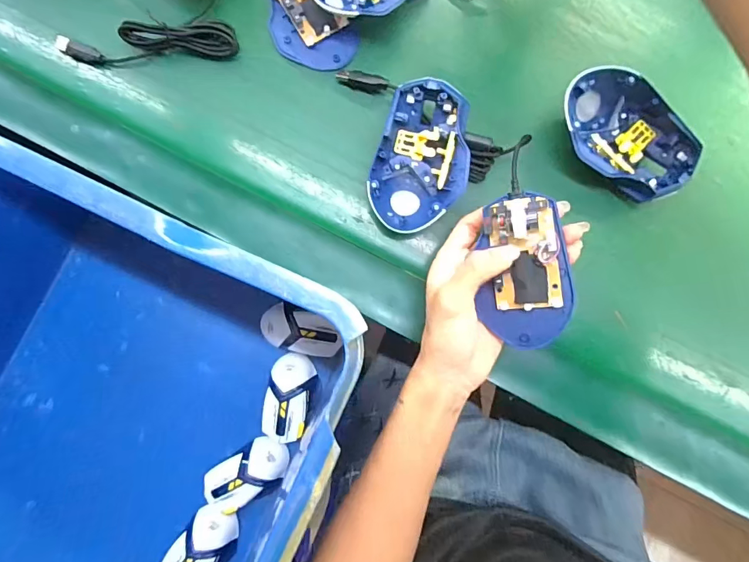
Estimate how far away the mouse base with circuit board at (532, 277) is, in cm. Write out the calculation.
Endpoints: (524, 193), (524, 349)
Real span ~ 11.4 cm
Apparent span = 349 - 193 = 156 px
Focal length ~ 430 px
Depth = focal length * real span / apparent span = 430 * 11.4 / 156 = 31.4 cm
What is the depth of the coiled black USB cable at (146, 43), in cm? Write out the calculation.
Endpoints: (57, 48), (237, 38)
Real span ~ 16.2 cm
Apparent span = sqrt((237 - 57)**2 + (48 - 38)**2) = 180 px
Depth = focal length * real span / apparent span = 430 * 16.2 / 180 = 38.7 cm
